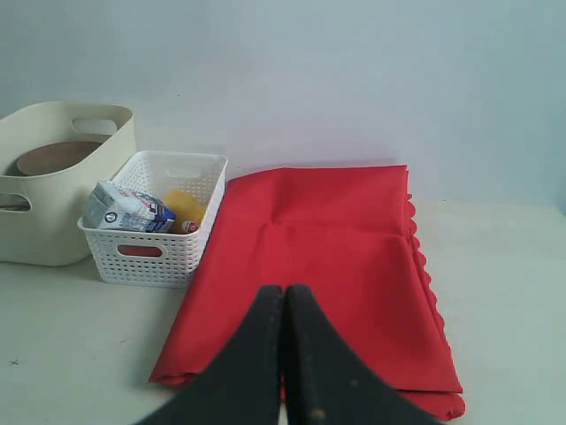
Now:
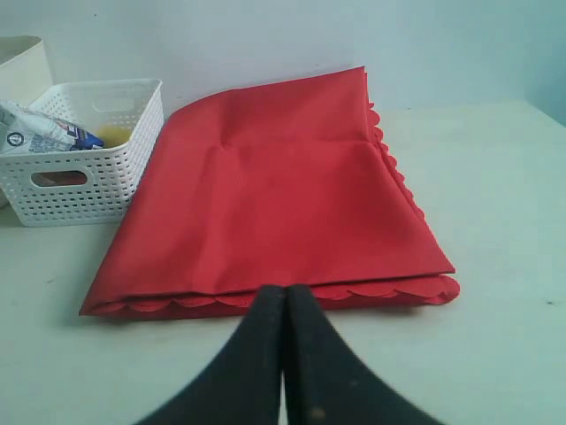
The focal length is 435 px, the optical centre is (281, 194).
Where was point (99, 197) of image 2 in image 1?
[168, 267]
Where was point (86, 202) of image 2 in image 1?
[157, 270]
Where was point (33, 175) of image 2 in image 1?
[119, 246]
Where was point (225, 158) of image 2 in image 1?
[273, 236]
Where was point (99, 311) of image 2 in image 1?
[164, 382]
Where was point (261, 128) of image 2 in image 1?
[307, 210]
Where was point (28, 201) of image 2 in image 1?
[111, 263]
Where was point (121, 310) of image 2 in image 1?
[182, 383]
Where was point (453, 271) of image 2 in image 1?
[460, 391]
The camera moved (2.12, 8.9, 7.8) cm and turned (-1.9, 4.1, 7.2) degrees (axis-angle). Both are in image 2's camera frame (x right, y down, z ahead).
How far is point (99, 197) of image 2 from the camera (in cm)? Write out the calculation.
In image 1: (168, 267)
Lens distortion: small
Without the rotation = (168, 267) rotated by (1.9, -4.1, -7.2) degrees = (144, 269)
Disparity in y = 269 - 197 = 72 px
Pixels from centre = 269 - 194 = 75 px
Depth = (focal length · move down - pixels from centre · move ahead) / disparity = (435 · 8.9 - 75 · 7.8) / 72 = (3871.5 - 585) / 72 = 3286.5 / 72 = 45.6 cm
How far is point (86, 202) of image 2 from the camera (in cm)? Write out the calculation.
In image 1: (157, 270)
Lens distortion: small
Without the rotation = (157, 270) rotated by (1.9, -4.1, -7.2) degrees = (133, 274)
Disparity in y = 274 - 202 = 72 px
Pixels from centre = 274 - 194 = 80 px
Depth = (focal length · move down - pixels from centre · move ahead) / disparity = (435 · 8.9 - 80 · 7.8) / 72 = (3871.5 - 624) / 72 = 3247.5 / 72 = 45.1 cm
